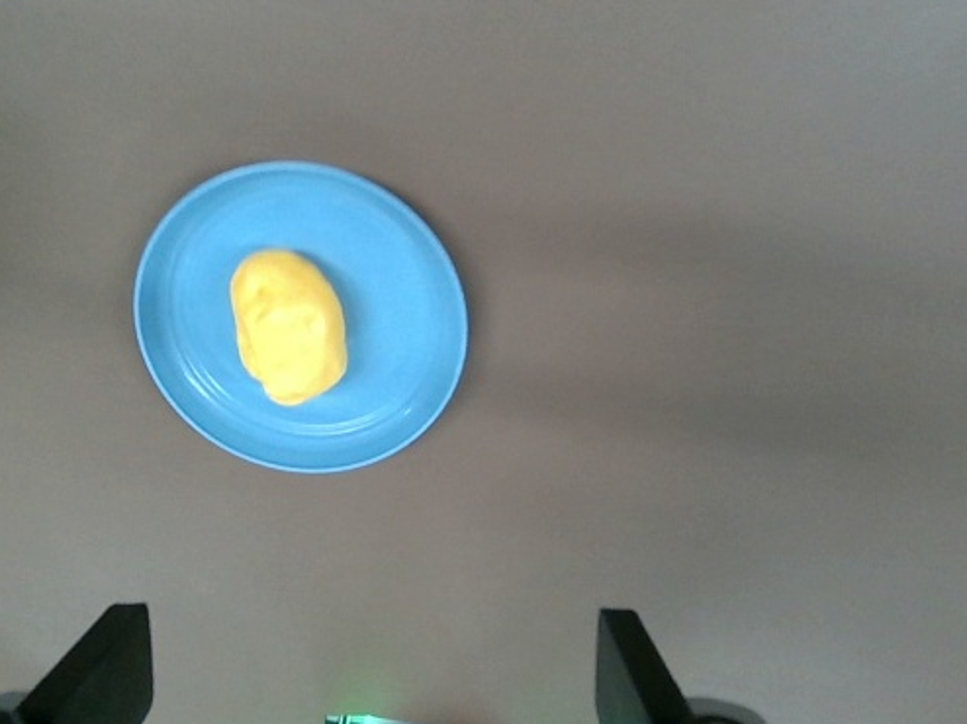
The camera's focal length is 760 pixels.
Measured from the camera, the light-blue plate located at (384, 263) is 44.3 centimeters away.
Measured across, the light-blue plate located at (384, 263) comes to 19.7 centimeters.
